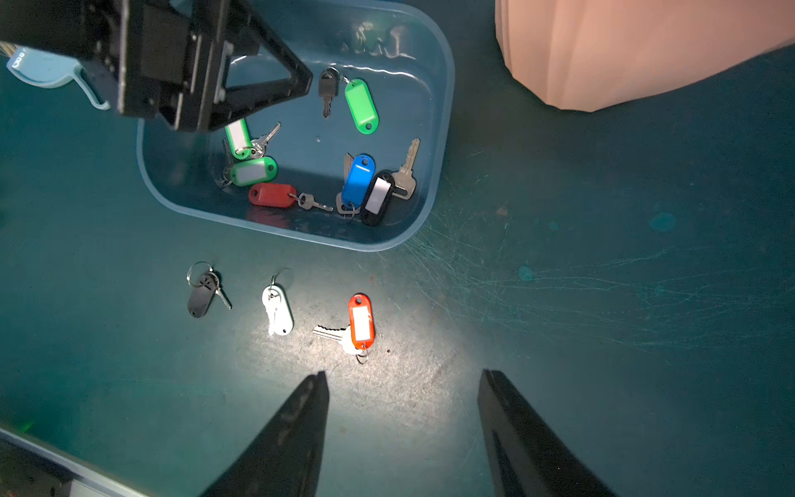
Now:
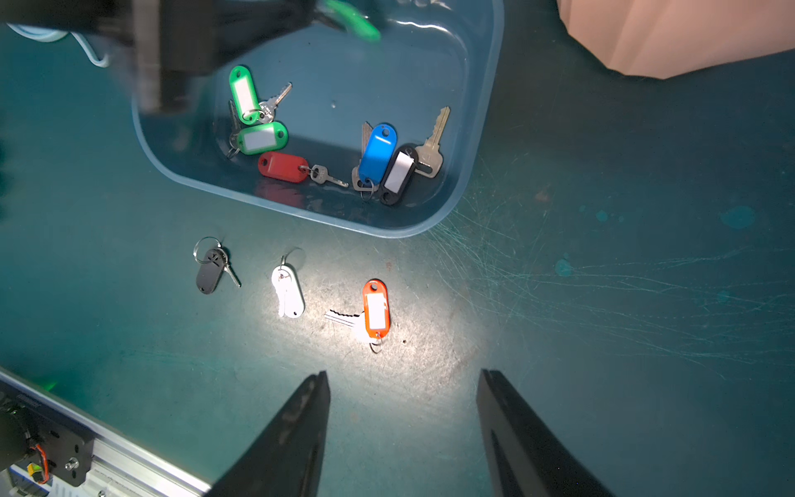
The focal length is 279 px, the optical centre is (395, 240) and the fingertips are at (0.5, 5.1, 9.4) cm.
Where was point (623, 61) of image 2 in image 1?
[556, 97]
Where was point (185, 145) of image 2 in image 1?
[182, 178]
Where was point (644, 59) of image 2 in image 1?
[570, 95]
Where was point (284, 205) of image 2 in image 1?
[274, 227]
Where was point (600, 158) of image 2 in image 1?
[547, 178]
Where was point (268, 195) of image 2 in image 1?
[259, 219]
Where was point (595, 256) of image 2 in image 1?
[551, 261]
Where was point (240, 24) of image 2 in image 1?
[246, 92]
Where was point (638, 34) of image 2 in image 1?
[560, 74]
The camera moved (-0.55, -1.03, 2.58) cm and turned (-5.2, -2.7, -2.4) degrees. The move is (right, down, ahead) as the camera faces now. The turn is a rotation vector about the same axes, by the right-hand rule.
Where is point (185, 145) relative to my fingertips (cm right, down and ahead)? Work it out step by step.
In image 1: (182, 178)
Lens distortion: small
Without the rotation = (182, 178) rotated by (5.2, 2.7, 2.4) degrees = (200, 145)
Parallax in x = 200 - 185 = 15 px
Pixels from centre = 200 - 395 = -195 px
Depth = (focal length * move right - pixels from centre * move ahead) / parallax = (279 * (-0.55) - (-195) * 2.58) / 15 = (-153.45 - (-503.1)) / 15 = 349.65 / 15 = 23.3 cm
Right of the camera: about -17.6 cm
Down from the camera: about -7.4 cm
Offset = (right, down, depth) - fingertips = (-17.6, -7.4, 23.3) - (0.5, 5.1, 9.4) = (-18.1, -12.5, 13.9) cm
Between the fingers? no
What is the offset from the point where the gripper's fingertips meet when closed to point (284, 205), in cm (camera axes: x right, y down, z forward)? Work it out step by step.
In image 1: (274, 227)
Lens distortion: small
Without the rotation = (274, 227) rotated by (5.2, 2.7, 2.4) degrees = (289, 197)
Parallax in y = 197 - 205 = -8 px, too small to triangulate
Depth by eye: about 18.6 cm
Right of the camera = (x - centre x) * depth / focal length = (284 - 395) * 18.6 / 279 = -7.4 cm
Down from the camera = (y - centre y) * depth / focal length = (205 - 240) * 18.6 / 279 = -2.3 cm
Offset = (right, down, depth) - fingertips = (-7.4, -2.3, 18.6) - (0.5, 5.1, 9.4) = (-7.9, -7.4, 9.2) cm
Between the fingers? no
